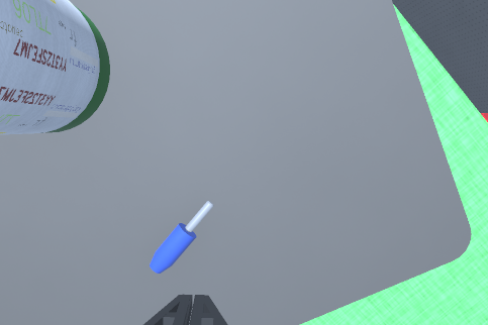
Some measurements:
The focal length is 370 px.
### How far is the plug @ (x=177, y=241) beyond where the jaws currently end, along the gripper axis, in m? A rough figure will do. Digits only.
0.04

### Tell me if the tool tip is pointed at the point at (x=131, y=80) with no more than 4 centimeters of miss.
no

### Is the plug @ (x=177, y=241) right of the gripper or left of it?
left

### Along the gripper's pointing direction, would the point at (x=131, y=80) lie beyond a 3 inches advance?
no

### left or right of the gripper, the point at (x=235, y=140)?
right

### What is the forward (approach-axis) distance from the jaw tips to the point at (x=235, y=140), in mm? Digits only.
47

